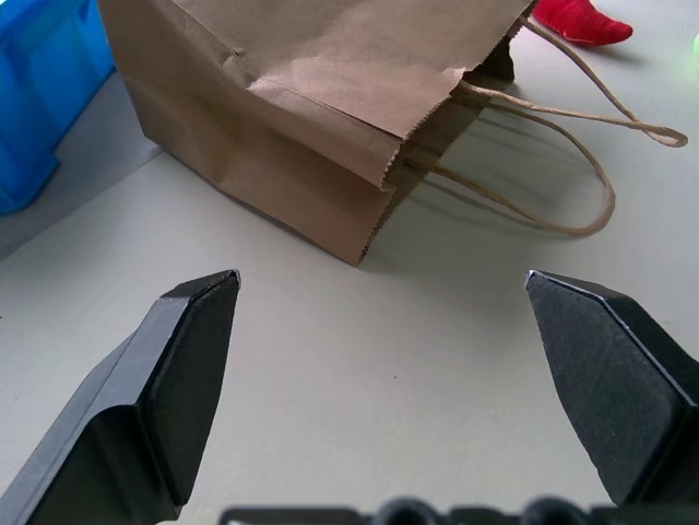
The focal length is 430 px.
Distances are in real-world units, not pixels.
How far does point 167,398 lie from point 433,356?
12.9 cm

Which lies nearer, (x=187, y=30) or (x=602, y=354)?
(x=602, y=354)

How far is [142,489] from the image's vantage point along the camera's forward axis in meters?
0.064

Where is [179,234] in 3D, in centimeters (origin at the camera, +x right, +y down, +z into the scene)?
(-8.3, -1.4, 21.1)

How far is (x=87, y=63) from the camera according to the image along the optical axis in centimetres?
25.9

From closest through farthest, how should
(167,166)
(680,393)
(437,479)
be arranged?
(680,393)
(437,479)
(167,166)

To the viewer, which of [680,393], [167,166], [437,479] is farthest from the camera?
[167,166]

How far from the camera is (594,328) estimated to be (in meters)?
0.078

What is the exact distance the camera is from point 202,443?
7.8 cm

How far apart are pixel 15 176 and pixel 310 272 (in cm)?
16.2

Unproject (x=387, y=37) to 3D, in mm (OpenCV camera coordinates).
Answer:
(17, -98, 186)

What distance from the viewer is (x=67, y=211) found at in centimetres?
21.7

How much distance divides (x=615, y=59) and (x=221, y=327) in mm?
349

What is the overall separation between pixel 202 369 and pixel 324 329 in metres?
0.107

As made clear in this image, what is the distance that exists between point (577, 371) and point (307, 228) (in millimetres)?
142

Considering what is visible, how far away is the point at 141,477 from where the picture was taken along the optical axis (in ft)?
0.210

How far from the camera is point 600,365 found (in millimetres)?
76

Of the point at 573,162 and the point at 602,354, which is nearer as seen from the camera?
the point at 602,354

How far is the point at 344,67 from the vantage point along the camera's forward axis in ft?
0.566

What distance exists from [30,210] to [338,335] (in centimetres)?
17.3

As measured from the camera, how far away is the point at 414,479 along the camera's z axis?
15.0 cm

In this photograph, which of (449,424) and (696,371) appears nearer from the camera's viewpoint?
(696,371)

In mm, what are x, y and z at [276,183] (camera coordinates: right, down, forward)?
(-33, -36, 198)
